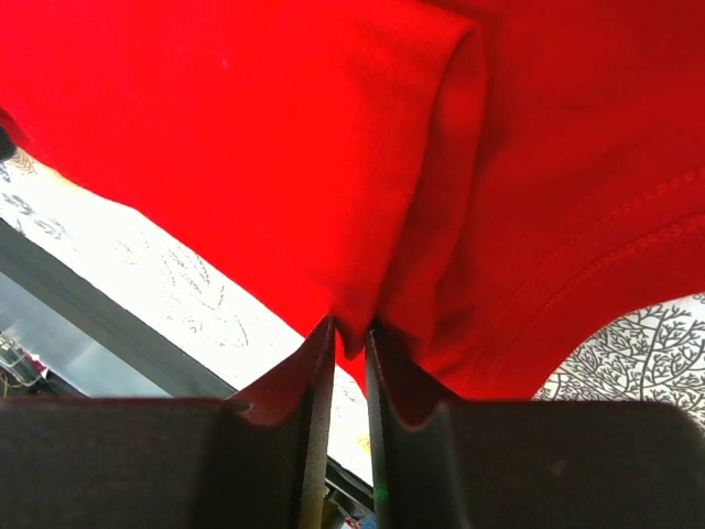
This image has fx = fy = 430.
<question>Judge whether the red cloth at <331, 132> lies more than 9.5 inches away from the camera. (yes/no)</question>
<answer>No.</answer>
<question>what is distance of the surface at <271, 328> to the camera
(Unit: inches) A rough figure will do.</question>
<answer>8 inches.</answer>
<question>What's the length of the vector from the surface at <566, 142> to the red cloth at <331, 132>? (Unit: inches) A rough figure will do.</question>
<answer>2 inches.</answer>
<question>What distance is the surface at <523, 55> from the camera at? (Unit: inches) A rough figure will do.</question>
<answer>3 inches.</answer>
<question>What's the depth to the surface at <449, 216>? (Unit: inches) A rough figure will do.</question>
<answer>4 inches.</answer>
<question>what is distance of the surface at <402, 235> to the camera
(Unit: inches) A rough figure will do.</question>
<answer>4 inches.</answer>
